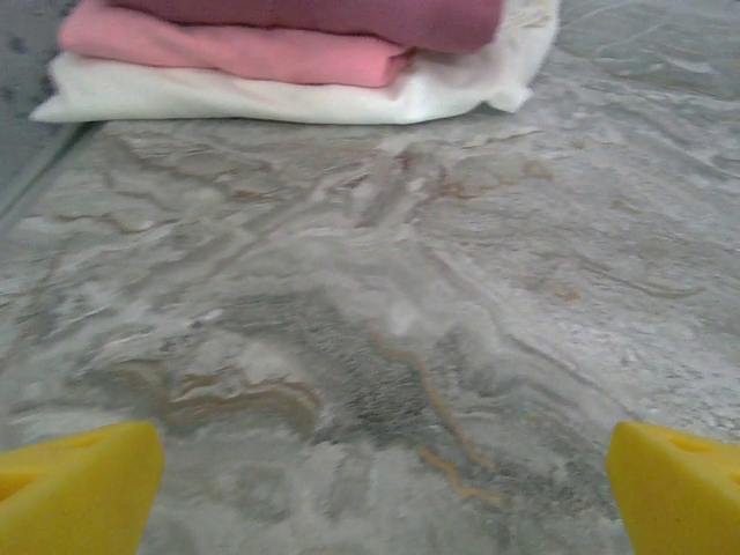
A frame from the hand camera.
The maroon cloth at (443, 26), relative to the gripper: left side or right side? Answer in JSON.
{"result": "right"}
What forward advance puts the fingertips level with the maroon cloth at (443, 26) (meters)? Round it. Answer in JSON.
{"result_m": 0.17}
